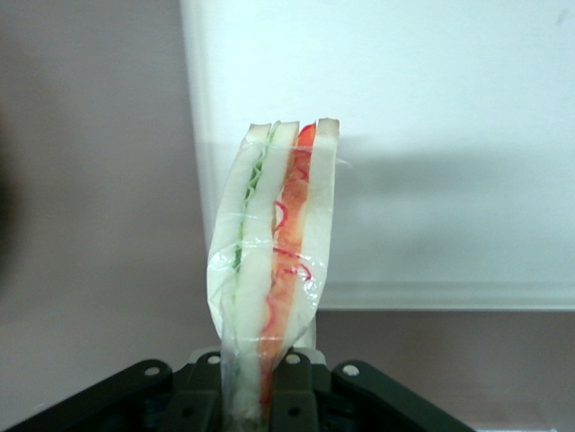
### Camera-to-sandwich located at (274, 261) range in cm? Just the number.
12.7

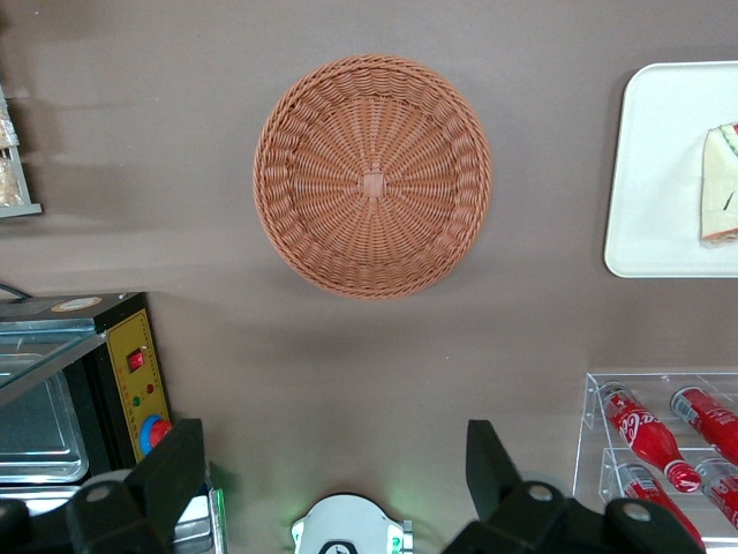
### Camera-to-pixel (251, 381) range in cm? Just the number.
69.7

